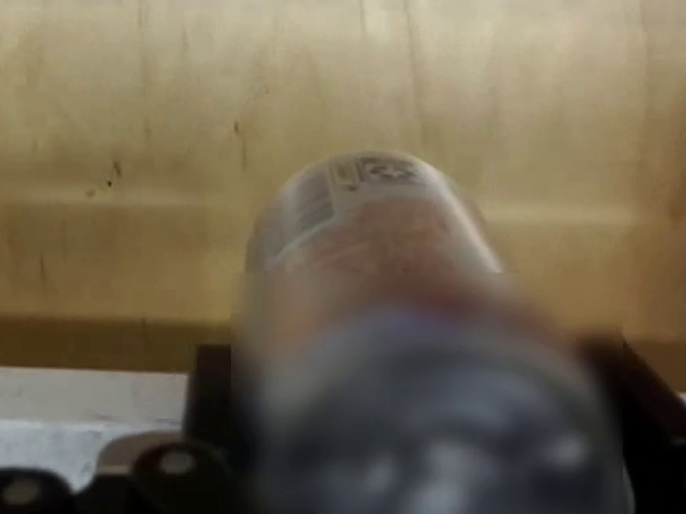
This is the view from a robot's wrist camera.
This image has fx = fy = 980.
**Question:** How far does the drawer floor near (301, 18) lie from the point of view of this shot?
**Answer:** The camera is 36.4cm from the drawer floor near (301, 18).

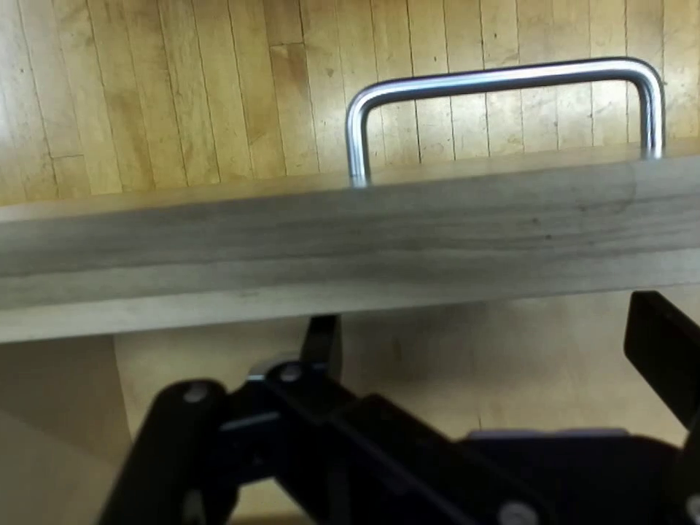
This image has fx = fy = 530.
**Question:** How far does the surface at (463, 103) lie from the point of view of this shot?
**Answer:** The camera is 87.4cm from the surface at (463, 103).

